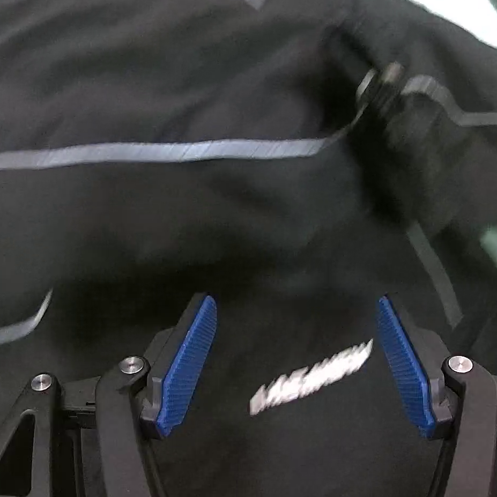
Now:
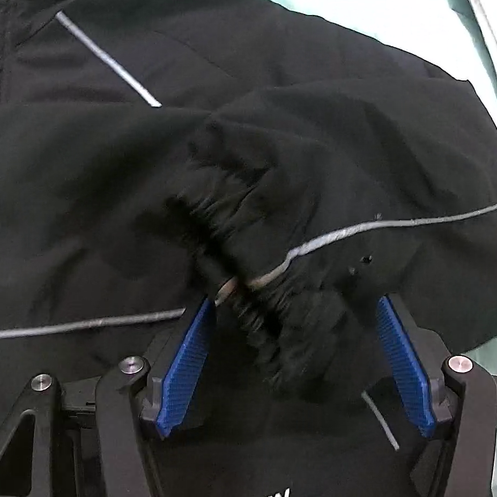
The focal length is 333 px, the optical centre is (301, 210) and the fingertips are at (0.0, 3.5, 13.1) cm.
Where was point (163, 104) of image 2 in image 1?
[281, 13]
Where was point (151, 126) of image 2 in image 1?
[273, 23]
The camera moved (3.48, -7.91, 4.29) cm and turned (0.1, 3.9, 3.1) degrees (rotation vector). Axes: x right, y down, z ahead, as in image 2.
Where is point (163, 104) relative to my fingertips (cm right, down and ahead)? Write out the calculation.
In image 1: (281, 13)
Lens distortion: too large to triangulate
Estimated depth ≈ 15.6 cm
Right of the camera ≈ -7.1 cm
Down from the camera ≈ -5.5 cm
From the fingertips = (right, down, depth) - fingertips = (-7.1, -5.5, 15.6) - (0.0, 3.5, 13.1) = (-7.1, -9.0, 2.5) cm
If I closed now, would that point be between the fingertips? no
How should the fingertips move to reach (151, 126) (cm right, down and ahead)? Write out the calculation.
In image 1: (273, 23)
Lens distortion: too large to triangulate
Estimated depth ≈ 14.8 cm
Right of the camera ≈ -7.3 cm
Down from the camera ≈ -4.2 cm
From the fingertips = (right, down, depth) - fingertips = (-7.3, -4.2, 14.8) - (0.0, 3.5, 13.1) = (-7.3, -7.7, 1.7) cm
If I closed now, would that point be between the fingertips? no
